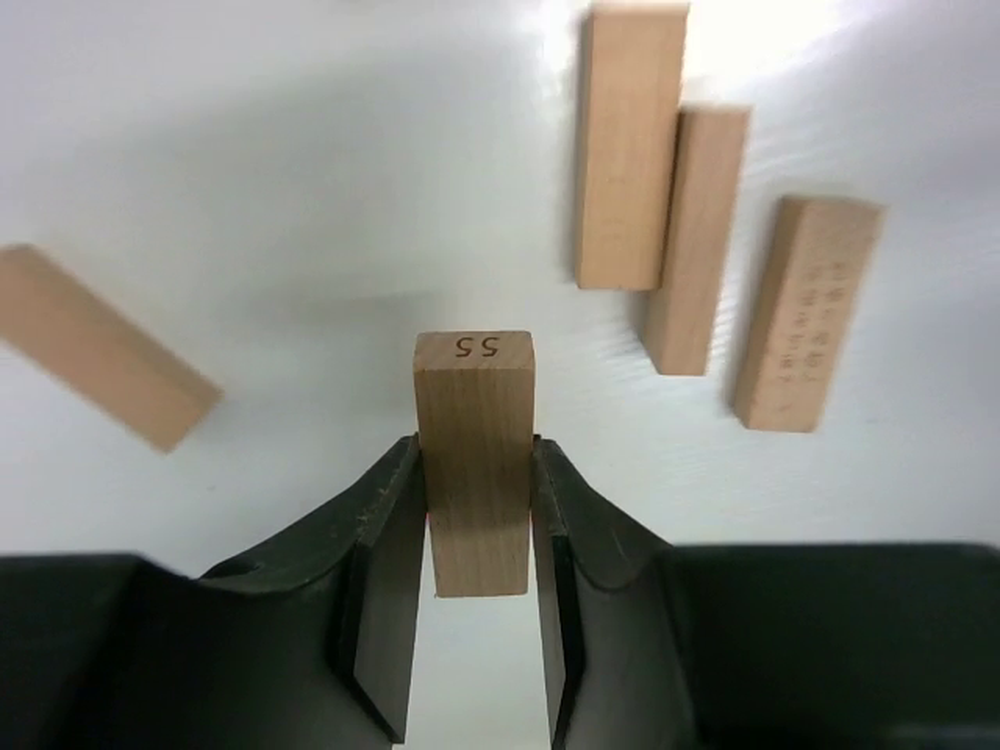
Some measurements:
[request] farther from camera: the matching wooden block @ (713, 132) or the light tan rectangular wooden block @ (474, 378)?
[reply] The matching wooden block.
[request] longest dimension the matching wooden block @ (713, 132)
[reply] ~2.9 in.
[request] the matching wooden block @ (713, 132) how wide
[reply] ~0.6 in.
